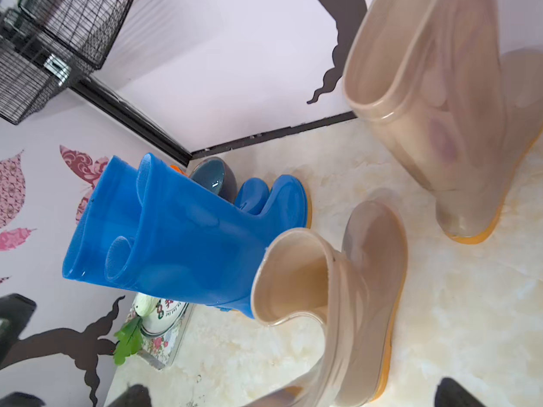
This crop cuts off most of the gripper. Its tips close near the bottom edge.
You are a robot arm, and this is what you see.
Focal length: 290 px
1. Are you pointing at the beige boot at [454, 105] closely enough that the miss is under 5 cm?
No
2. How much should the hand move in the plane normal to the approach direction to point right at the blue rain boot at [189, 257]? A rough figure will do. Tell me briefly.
It's 11 cm to the left and 7 cm down.
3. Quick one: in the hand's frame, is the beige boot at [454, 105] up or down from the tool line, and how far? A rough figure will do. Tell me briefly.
It's 7 cm up in the gripper's frame.
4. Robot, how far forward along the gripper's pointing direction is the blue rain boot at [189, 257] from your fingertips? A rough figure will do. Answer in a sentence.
Along the gripper's pointing direction, the blue rain boot at [189, 257] lies ahead of the fingertips by 20 cm.
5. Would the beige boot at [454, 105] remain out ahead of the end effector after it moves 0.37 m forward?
No
